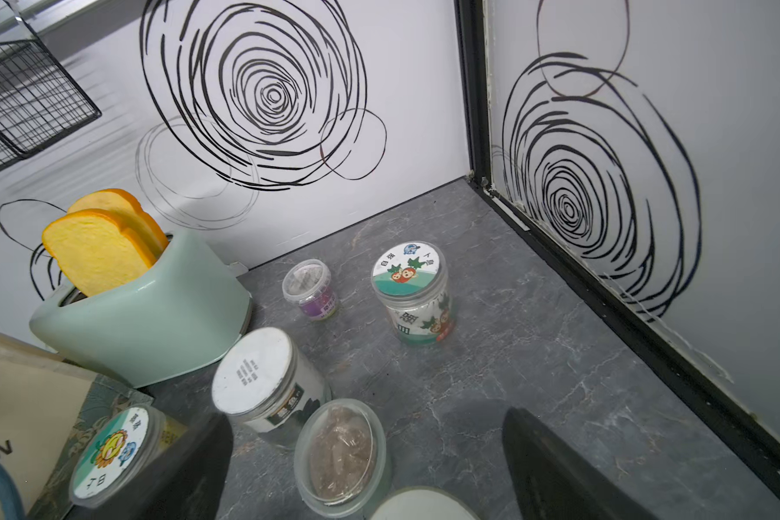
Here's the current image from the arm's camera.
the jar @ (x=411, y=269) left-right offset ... 5 cm to the right
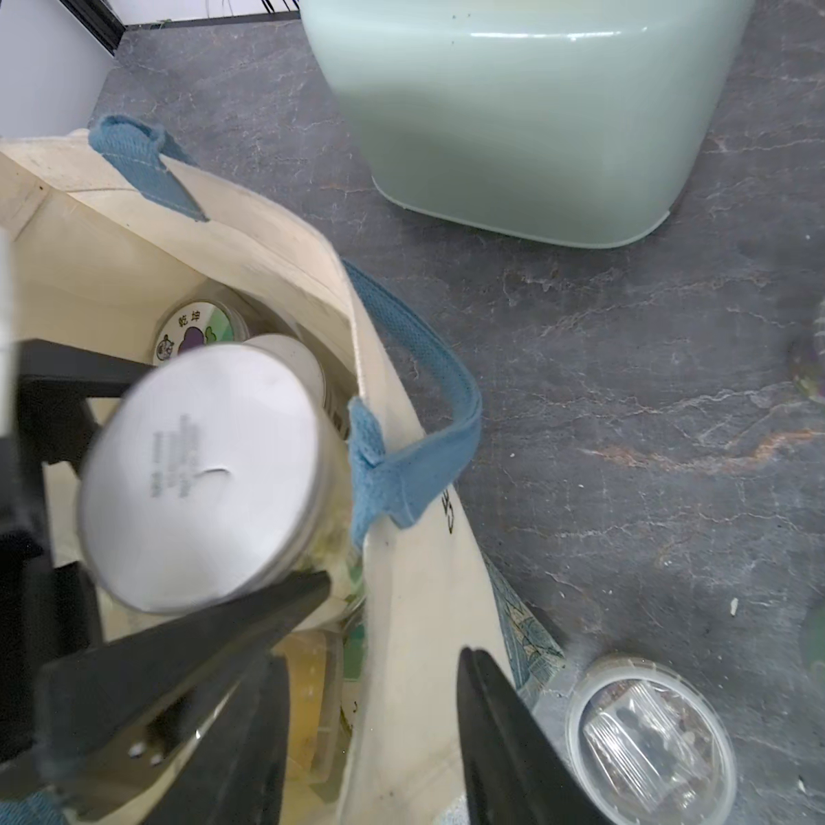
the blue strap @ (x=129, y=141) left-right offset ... 9 cm to the left
